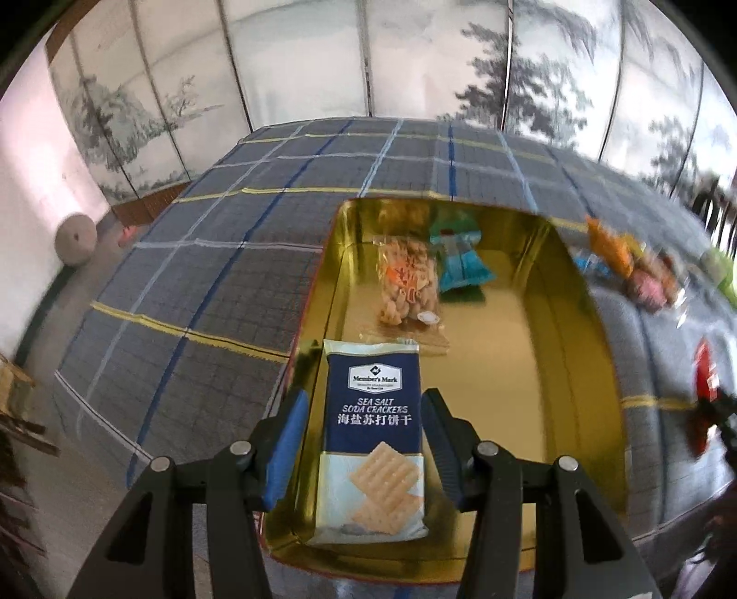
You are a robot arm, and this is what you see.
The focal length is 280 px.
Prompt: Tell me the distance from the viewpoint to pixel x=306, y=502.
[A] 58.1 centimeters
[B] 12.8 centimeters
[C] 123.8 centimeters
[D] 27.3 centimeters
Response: [B] 12.8 centimeters

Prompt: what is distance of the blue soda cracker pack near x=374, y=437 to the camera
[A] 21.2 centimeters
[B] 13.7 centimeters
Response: [B] 13.7 centimeters

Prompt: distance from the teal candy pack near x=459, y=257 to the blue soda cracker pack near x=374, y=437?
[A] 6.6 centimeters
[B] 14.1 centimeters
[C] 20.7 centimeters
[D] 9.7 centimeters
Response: [B] 14.1 centimeters

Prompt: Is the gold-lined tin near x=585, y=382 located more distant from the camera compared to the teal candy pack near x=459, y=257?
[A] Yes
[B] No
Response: [B] No

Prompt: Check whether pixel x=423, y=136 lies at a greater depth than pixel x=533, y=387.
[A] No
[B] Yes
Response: [B] Yes

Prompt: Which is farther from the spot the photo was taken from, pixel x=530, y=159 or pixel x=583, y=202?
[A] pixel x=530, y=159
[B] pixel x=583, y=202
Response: [A] pixel x=530, y=159

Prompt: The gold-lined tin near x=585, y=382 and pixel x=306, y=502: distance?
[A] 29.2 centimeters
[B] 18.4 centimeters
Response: [B] 18.4 centimeters

